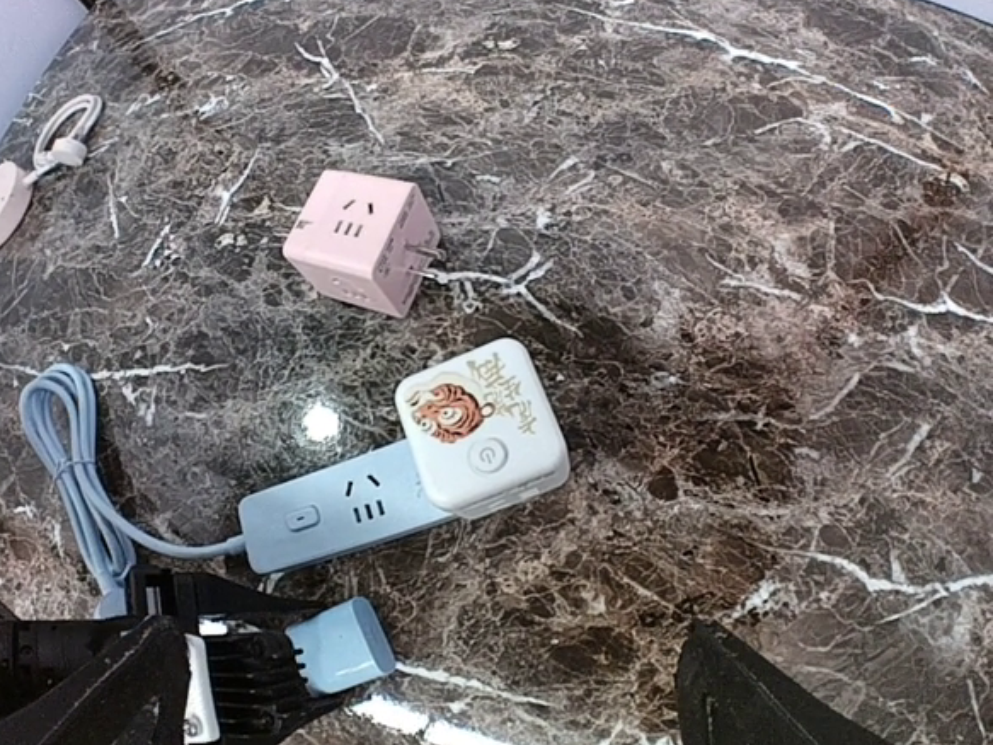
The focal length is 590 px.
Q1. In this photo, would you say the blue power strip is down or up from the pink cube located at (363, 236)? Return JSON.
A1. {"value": "down"}

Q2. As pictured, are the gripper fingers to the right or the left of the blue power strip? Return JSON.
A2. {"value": "right"}

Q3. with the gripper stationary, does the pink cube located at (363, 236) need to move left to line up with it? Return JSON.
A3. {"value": false}

